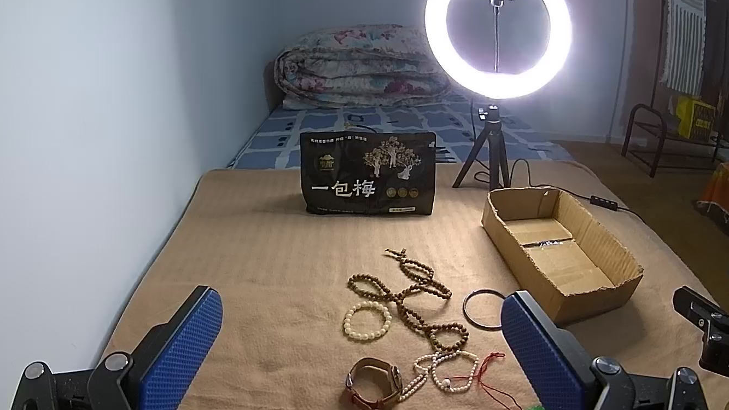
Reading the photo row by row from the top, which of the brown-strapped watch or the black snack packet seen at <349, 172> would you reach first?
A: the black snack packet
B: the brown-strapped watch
A

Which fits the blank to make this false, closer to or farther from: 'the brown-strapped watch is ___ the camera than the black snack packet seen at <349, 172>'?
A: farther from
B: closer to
A

